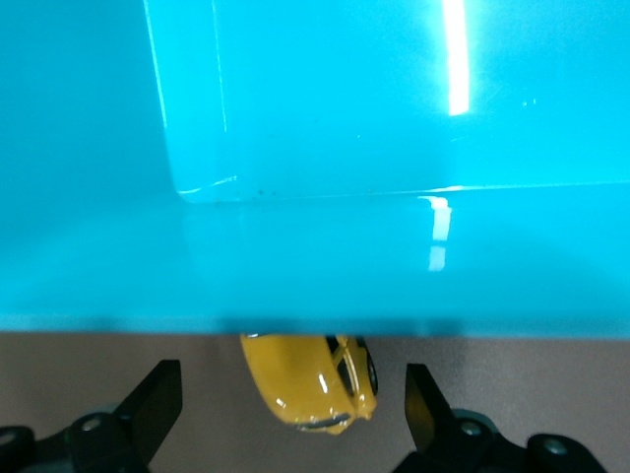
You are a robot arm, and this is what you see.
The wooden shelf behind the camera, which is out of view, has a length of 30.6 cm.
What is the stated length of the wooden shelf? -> 30.6 cm
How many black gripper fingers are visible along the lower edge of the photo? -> Two
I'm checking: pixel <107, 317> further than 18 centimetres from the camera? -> No
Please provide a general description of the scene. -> A large, shiny blue surface, apparently plastic, fills the upper part of the view and reflects bright light. Below it, a yellow toy car rests partly hidden on a plain greyish-brown surface. Two black gripper fingers extend into the view from the lower left and lower right.
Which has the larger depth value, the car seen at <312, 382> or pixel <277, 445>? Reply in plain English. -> Of the car seen at <312, 382> and pixel <277, 445>, the more distant from the viewpoint is pixel <277, 445>.
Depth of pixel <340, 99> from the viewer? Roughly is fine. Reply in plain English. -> The distance between the lens and pixel <340, 99> is 16 centimetres.
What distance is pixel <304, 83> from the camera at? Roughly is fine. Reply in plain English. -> Judging by eye, pixel <304, 83> is 16 centimetres from the camera.
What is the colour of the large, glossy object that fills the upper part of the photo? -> Bright blue
